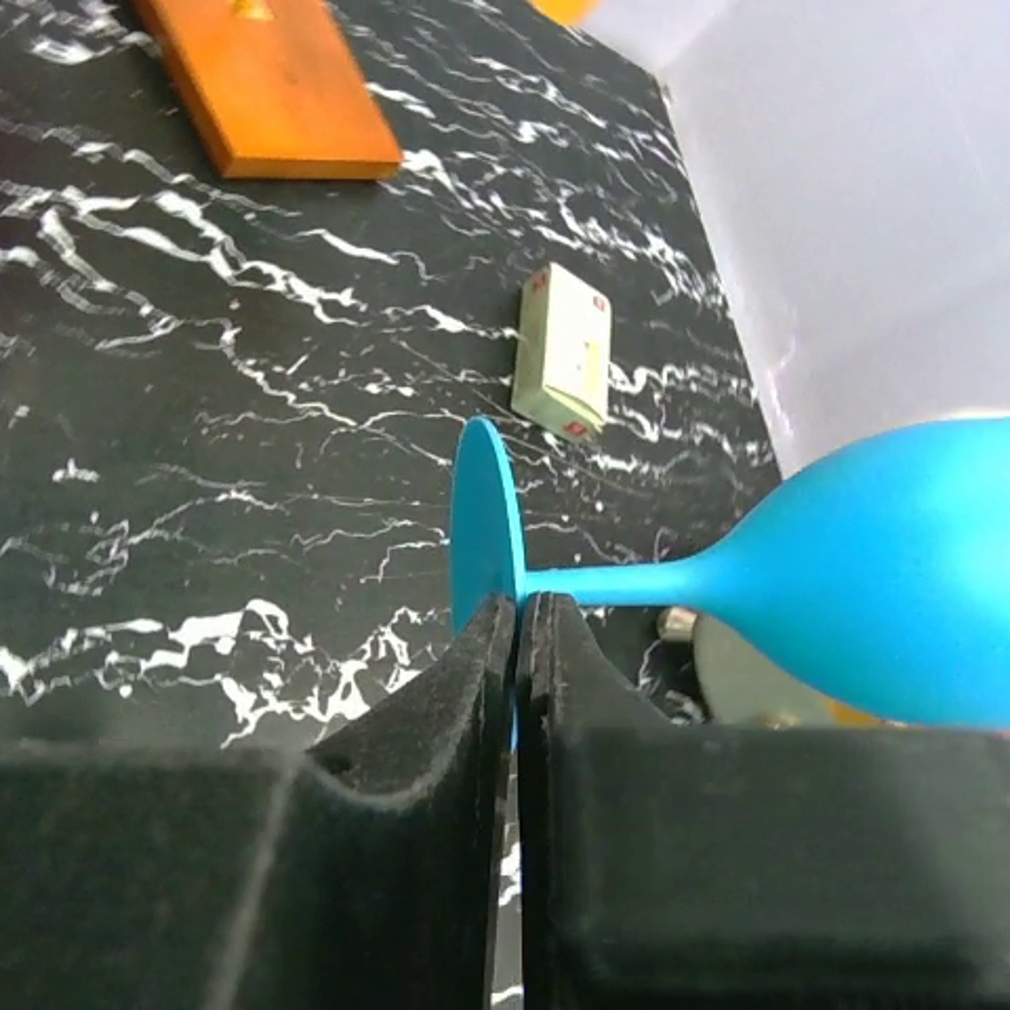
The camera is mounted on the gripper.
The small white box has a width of 6.1 cm.
